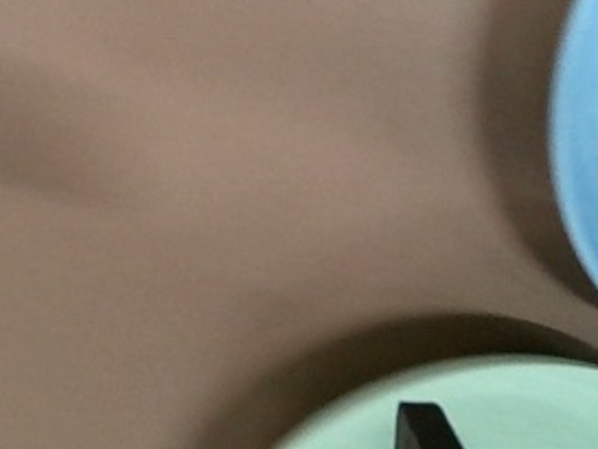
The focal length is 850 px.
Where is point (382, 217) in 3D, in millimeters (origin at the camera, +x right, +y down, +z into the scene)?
(25, -3, 274)

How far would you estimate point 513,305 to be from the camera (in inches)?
11.66

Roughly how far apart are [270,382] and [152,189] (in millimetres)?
81

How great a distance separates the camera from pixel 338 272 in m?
0.280

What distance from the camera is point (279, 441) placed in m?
0.305

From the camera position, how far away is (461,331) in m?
0.297

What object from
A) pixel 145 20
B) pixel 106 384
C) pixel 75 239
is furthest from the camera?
pixel 106 384

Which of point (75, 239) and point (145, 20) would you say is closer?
point (145, 20)

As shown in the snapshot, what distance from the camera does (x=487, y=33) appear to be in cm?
25.4

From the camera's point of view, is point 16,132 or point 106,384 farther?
point 106,384

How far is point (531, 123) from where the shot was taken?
269 mm

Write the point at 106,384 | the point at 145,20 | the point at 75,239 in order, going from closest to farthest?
the point at 145,20 → the point at 75,239 → the point at 106,384

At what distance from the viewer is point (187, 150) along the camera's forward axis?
0.832 ft

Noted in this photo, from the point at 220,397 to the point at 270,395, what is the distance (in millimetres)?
17

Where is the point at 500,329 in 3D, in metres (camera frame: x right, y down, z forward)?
(0.066, 0.034, 0.300)

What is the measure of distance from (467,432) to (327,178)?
10.6 cm

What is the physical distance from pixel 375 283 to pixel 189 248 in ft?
0.203

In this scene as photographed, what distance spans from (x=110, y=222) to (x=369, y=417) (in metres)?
0.109

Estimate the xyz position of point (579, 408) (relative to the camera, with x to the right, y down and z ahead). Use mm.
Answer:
(93, 61, 307)

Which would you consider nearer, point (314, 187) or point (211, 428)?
point (314, 187)

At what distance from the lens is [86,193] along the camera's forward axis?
25.4 centimetres

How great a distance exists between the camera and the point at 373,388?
0.918 ft

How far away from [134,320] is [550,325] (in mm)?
139
